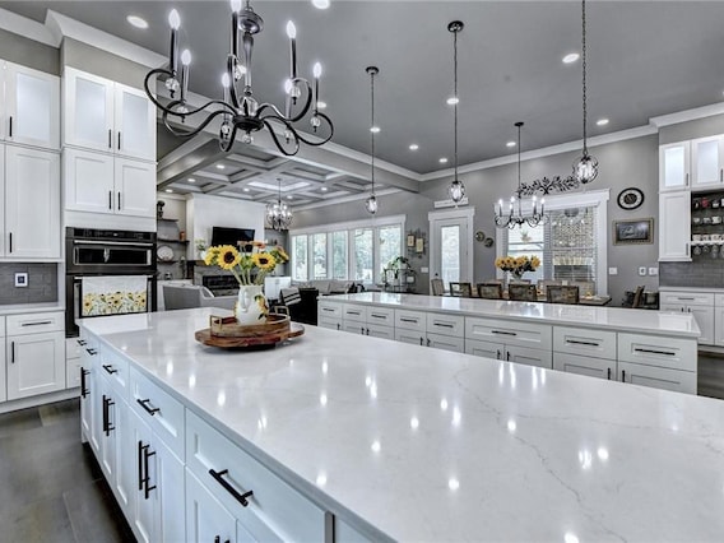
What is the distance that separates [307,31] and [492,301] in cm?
306

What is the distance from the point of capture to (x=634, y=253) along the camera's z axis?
17.6ft

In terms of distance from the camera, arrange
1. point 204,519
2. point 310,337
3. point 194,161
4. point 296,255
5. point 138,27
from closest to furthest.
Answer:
1. point 204,519
2. point 310,337
3. point 138,27
4. point 194,161
5. point 296,255

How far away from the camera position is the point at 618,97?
435cm

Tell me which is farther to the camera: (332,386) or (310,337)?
(310,337)

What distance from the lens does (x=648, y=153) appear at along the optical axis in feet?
17.2

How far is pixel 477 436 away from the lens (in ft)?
2.63

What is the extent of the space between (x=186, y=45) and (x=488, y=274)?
19.8 feet

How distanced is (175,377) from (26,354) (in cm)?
298

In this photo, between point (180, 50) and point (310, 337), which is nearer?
point (310, 337)

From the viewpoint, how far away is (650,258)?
5200mm

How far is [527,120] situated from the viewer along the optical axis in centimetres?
512

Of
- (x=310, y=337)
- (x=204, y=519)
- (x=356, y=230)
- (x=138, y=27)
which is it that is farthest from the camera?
(x=356, y=230)

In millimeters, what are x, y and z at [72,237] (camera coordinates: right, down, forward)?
(-2632, -307, 3305)

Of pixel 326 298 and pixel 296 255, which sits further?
pixel 296 255

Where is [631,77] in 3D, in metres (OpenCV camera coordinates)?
(3.09, -2.23, 3.86)

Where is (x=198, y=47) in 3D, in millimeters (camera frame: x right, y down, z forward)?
(-1603, -2200, 3513)

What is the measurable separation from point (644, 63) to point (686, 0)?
0.92 m

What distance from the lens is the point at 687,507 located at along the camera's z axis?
0.54 meters

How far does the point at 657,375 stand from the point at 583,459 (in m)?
1.69

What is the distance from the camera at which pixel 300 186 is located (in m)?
9.10

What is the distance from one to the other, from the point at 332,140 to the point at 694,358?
18.3 ft

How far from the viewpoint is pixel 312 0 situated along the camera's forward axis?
2859 millimetres
